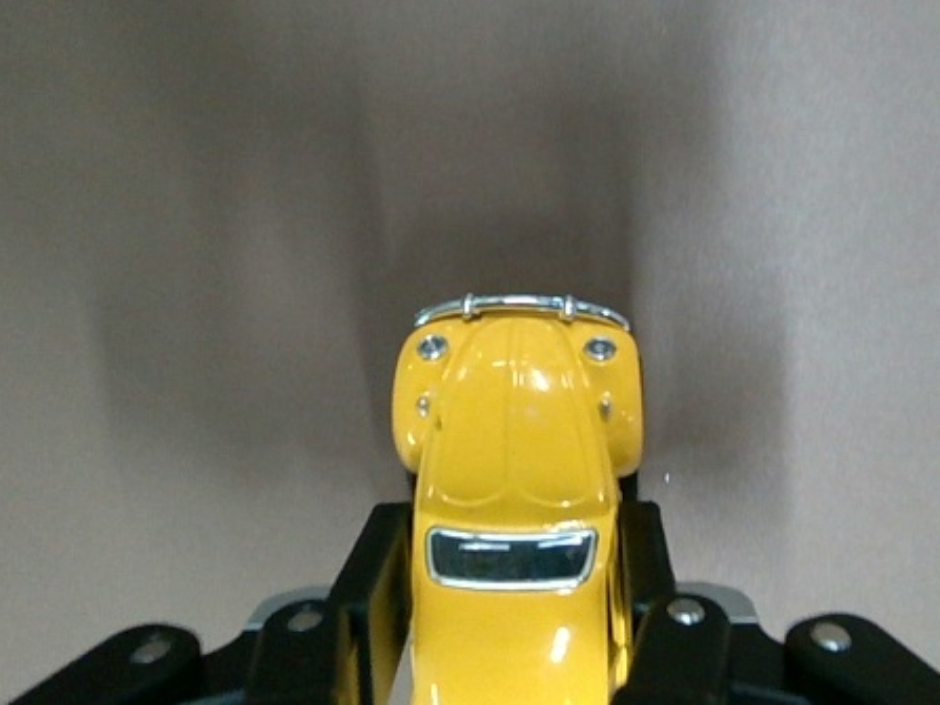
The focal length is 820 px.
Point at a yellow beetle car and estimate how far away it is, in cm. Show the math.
Position in the image: (516, 388)
Endpoints: (415, 520), (617, 520)
Size in the image = 617 − 415 = 202 px
Real size ≈ 3.3 cm
Depth = focal length × real size ÷ size in the image = 820 × 3.3 ÷ 202 = 13.4 cm
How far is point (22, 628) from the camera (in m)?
0.17
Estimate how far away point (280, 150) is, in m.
0.16
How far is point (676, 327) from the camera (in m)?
0.16
